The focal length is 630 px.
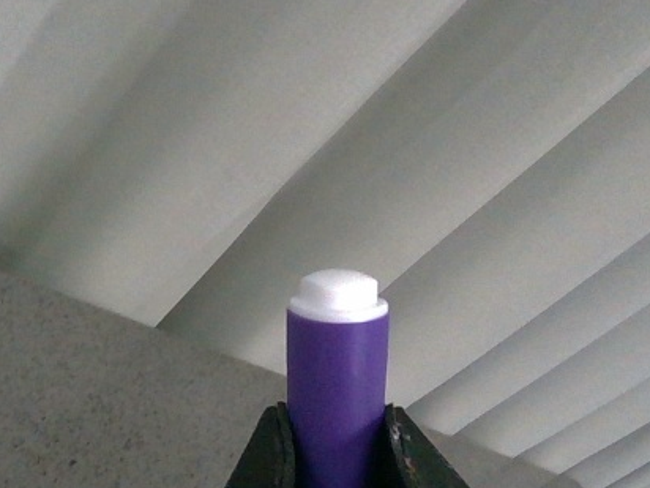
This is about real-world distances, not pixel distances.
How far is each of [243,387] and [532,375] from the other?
0.340 metres

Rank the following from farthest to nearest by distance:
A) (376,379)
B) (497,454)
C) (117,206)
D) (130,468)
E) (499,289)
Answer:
1. (497,454)
2. (499,289)
3. (117,206)
4. (130,468)
5. (376,379)

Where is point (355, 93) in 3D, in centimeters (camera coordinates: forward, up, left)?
(35.4, 8.1, -1.6)

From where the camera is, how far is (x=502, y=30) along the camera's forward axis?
16.09 inches

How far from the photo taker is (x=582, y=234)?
52.2 cm

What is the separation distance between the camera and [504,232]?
0.519 meters

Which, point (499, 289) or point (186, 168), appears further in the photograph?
point (499, 289)

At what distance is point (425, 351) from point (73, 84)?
1.240ft

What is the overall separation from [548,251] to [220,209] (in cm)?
28.5

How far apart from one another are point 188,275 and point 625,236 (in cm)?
35.1

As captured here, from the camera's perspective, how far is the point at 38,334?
0.339 m

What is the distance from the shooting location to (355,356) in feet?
0.286

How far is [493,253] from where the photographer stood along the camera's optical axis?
0.527m

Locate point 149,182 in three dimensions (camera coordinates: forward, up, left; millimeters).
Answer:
(373, 37, 105)

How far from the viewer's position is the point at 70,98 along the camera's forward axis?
1.100 feet

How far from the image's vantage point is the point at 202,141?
1.191 ft

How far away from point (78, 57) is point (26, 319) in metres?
0.145

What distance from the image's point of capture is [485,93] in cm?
42.2

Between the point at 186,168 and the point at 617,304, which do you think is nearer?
the point at 186,168

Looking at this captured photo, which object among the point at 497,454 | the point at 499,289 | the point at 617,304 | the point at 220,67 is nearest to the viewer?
the point at 220,67

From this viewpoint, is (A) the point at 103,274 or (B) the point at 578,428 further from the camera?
(B) the point at 578,428

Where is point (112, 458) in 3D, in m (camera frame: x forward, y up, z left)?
(0.313, -0.112, 0.111)
